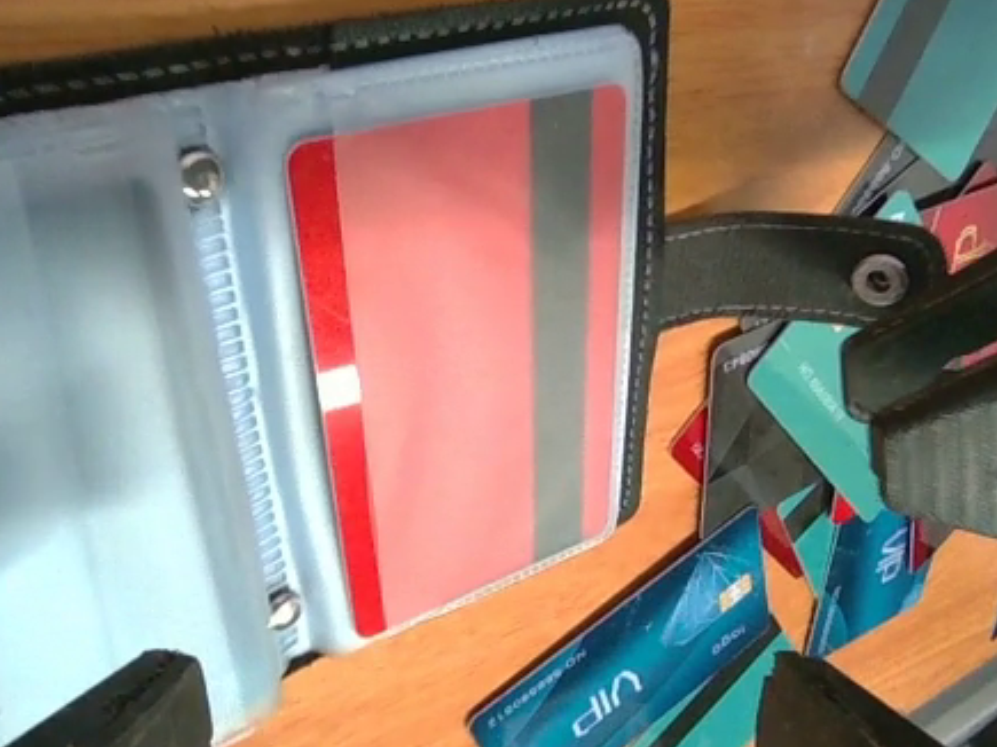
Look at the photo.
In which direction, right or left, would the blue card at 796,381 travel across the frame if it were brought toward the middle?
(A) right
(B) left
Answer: B
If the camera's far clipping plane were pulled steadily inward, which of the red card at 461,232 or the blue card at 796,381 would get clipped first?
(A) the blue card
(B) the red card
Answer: A
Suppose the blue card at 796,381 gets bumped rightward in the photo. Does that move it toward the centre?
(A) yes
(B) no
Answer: B
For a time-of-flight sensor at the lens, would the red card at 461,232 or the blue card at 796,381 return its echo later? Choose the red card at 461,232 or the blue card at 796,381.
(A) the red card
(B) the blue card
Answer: B
